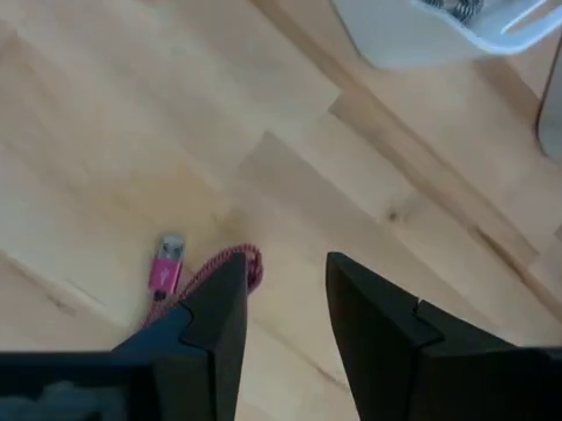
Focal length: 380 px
how far is it the surface at (138, 339) to the surface at (245, 84)
1) 0.33 meters 2) 0.16 meters
Answer: 2
what depth is the surface at (441, 139) at
1) 0.38 meters 2) 0.24 meters
Answer: 2
distance from camera to the surface at (245, 84)?
1) 0.07 meters 2) 0.12 meters 3) 0.20 meters 4) 0.04 meters
Answer: 3
